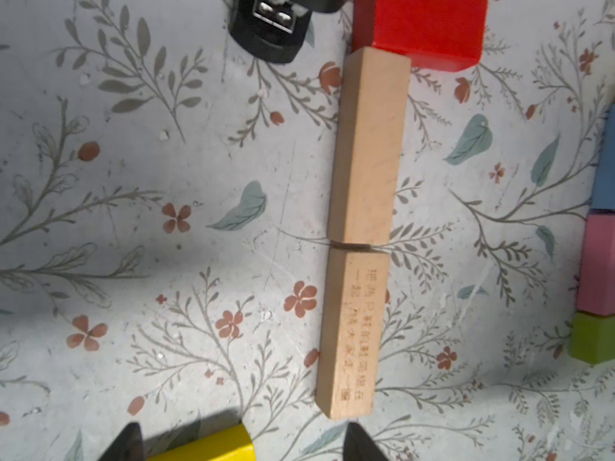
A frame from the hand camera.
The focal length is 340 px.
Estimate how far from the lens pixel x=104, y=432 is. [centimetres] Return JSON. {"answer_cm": 11.9}
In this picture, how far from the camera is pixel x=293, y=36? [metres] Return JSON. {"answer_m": 0.135}
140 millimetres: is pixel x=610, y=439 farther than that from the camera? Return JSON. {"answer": true}
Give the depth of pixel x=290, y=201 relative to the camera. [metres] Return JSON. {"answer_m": 0.151}
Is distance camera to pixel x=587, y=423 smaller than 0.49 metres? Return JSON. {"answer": true}
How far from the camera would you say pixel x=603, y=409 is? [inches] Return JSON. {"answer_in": 11.8}
